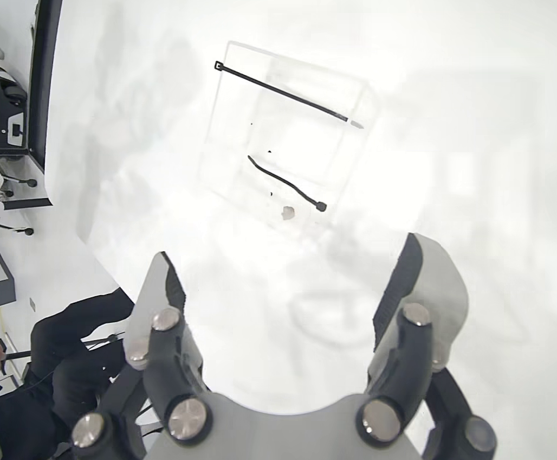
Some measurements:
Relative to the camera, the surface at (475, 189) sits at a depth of 0.13m.
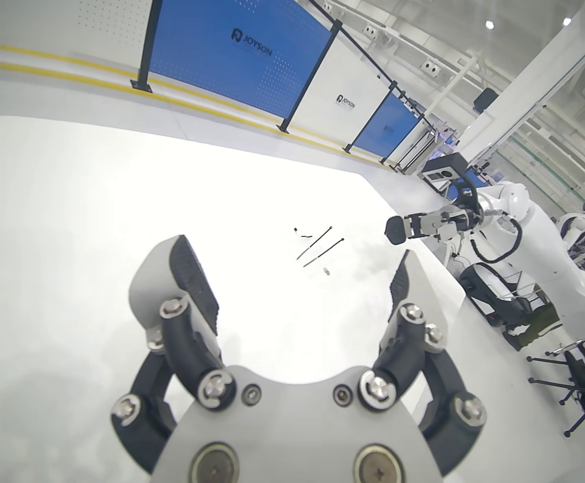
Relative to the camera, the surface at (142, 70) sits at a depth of 1.47m.
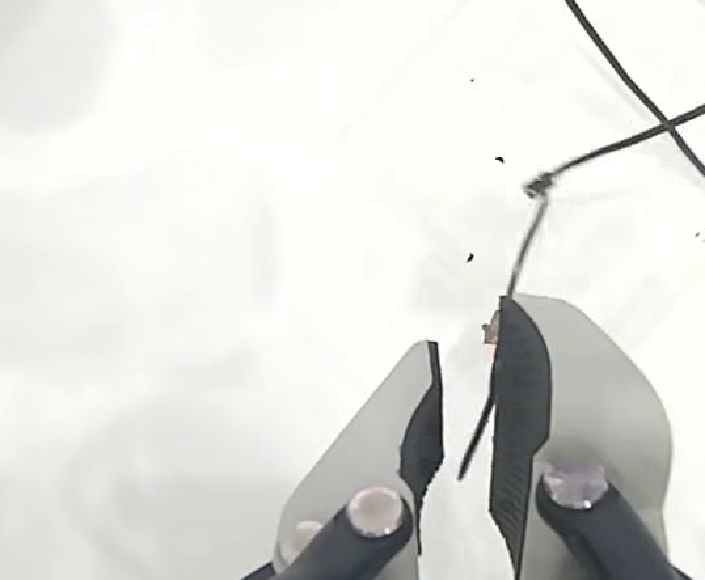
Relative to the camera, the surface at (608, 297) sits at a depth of 0.19m.
